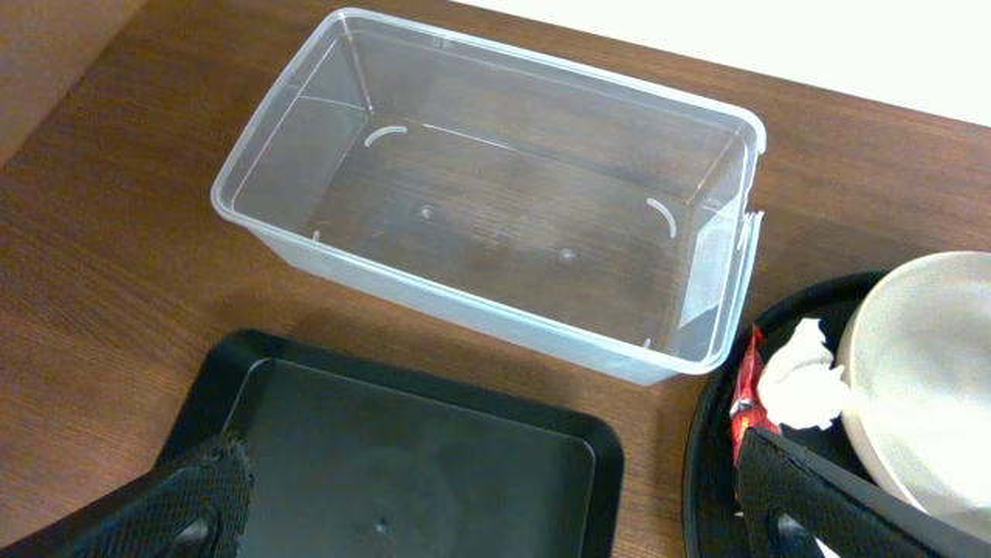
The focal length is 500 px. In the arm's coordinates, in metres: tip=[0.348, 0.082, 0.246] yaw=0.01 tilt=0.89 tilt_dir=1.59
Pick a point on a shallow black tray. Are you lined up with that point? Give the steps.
Shallow black tray: pixel (414, 465)
Where the gripper would land if it went straight down: (495, 496)
Error right in the image: about -0.054 m
Error up in the image: about 0.019 m
Image right, in the arm's axes = (cos(yaw), sin(yaw)) = (cos(0.01), sin(0.01)) = (1.000, 0.010)
Image up, in the arm's axes = (-sin(yaw), cos(yaw)) = (-0.010, 1.000)
Move = error right * image right + error up * image up = -0.054 * (1.000, 0.010) + 0.019 * (-0.010, 1.000) = (-0.054, 0.018) m
Target = tip + move = (0.348, 0.082) + (-0.054, 0.018) = (0.294, 0.100) m
Distance to move = sqrt((-0.054)^2 + 0.018^2) = 0.057 m
Lined up (within 0.02 m)? 0.057 >= 0.02, so no
